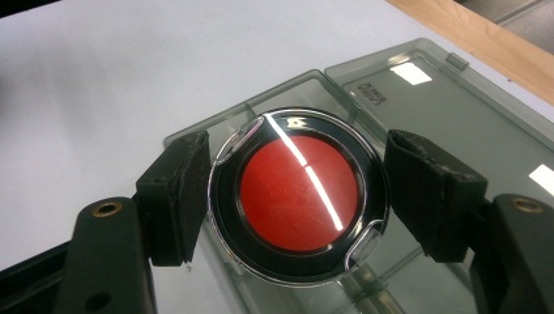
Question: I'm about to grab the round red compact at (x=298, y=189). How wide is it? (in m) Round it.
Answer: I'd estimate 0.05 metres.

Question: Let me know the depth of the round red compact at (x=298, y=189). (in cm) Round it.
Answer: It's 8 centimetres away.

